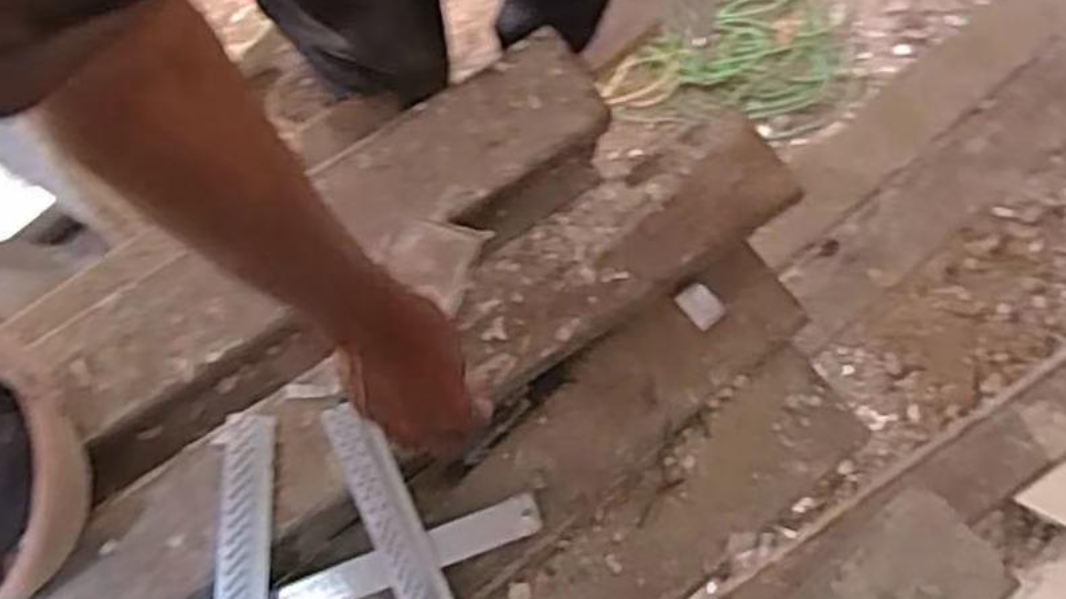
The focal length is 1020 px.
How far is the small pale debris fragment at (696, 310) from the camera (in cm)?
85.1
